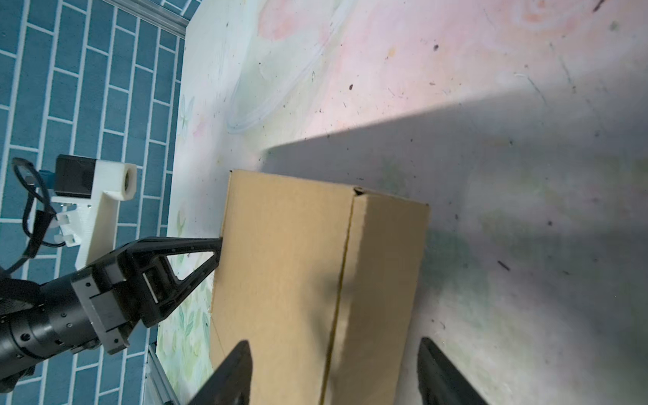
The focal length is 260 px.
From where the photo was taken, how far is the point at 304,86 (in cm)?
24.9

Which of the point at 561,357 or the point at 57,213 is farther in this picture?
the point at 57,213

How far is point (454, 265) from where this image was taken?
0.134 meters

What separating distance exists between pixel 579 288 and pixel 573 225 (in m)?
0.023

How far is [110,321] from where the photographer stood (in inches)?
7.76

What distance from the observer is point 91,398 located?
0.562 metres

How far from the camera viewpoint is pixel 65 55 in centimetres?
54.1

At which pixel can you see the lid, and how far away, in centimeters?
(287, 262), 13.4 centimeters

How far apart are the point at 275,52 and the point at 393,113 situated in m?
0.195

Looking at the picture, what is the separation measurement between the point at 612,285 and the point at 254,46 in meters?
0.384

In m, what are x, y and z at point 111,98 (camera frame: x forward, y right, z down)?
(0.588, -0.468, -0.214)

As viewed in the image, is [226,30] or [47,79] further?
[47,79]

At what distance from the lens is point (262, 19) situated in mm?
331

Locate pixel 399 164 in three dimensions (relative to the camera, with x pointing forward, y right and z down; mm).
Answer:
(164, 49, -23)

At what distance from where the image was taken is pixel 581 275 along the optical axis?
3.89 inches

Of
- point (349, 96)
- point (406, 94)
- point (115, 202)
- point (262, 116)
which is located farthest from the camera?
point (262, 116)

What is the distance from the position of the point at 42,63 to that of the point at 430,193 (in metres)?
0.752

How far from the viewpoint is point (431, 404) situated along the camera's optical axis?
79 millimetres
